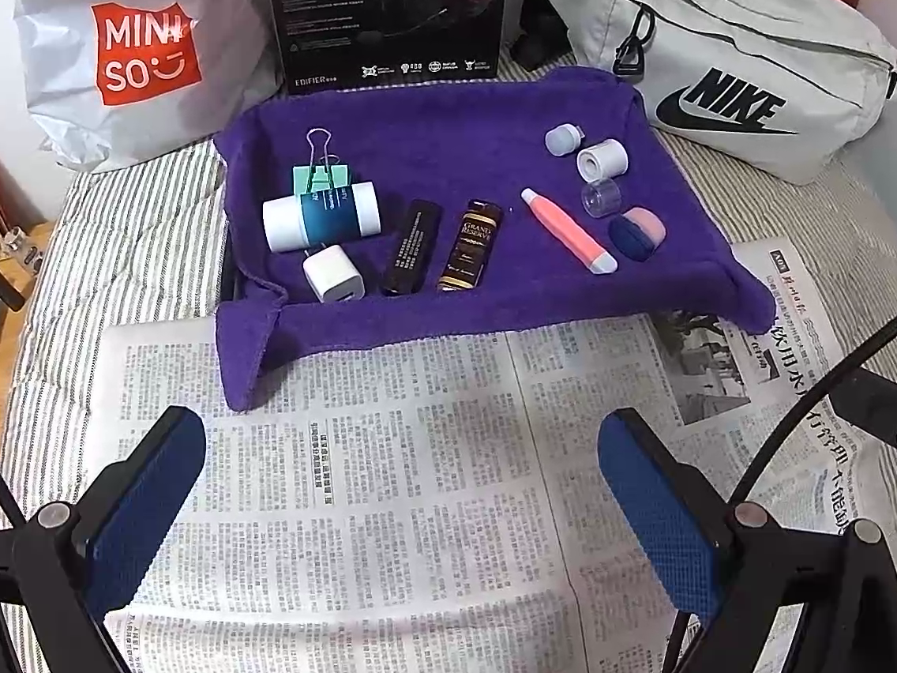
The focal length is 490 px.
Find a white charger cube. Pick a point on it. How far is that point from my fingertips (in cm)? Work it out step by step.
Where the fingertips would meet: pixel (401, 401), depth ≈ 13.1 cm
White charger cube: pixel (332, 276), depth ≈ 28.5 cm
Forward = object depth − fingertip depth = 28.5 − 13.1 = 15.4 cm
Right of the fingertips ≈ -4.1 cm
Down from the fingertips ≈ -3.3 cm
Total distance = √(forward² + right² + down²) = √(15.4² + (-4.1)² + (-3.3)²) = 16.3 cm
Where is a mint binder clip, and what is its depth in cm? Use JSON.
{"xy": [320, 169], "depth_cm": 34.8}
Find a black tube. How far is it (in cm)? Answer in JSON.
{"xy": [410, 246], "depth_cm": 31.5}
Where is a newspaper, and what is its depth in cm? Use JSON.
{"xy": [377, 484], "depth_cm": 24.2}
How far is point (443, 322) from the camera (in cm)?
27.8
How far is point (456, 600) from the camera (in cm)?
20.0
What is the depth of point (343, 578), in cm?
20.9
